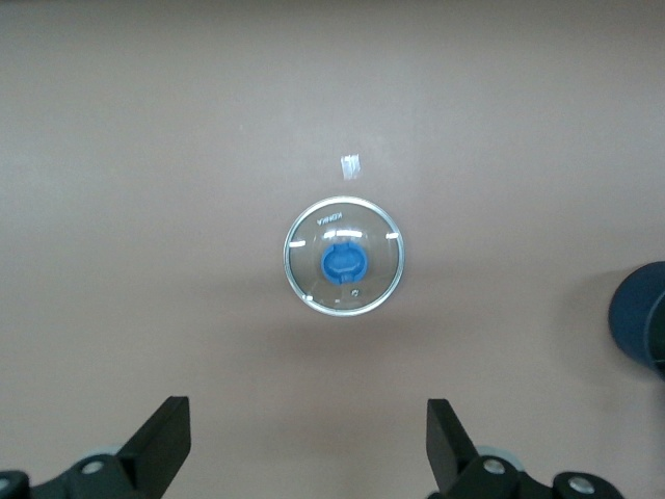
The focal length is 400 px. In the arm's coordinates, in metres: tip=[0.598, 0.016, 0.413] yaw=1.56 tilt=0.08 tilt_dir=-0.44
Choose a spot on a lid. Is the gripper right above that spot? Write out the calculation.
Lid: at (343, 257)
Going straight down, the gripper lands at: (338, 254)
Error right in the image ≈ 0.007 m
Error up in the image ≈ -0.004 m
Image right, in the arm's axes = (cos(yaw), sin(yaw)) = (cos(1.56), sin(1.56)) = (0.011, 1.000)
Image up, in the arm's axes = (-sin(yaw), cos(yaw)) = (-1.000, 0.011)
Move = error right · image right + error up · image up = 0.007 · (0.011, 1.000) + (-0.004) · (-1.000, 0.011) = (0.004, 0.007) m
New position = tip + move = (0.598, 0.016) + (0.004, 0.007) = (0.602, 0.023) m
Length of the move = √(0.004² + 0.007²) = 0.008 m
Lined up (within 0.02 m)? 0.008 < 0.02, so yes
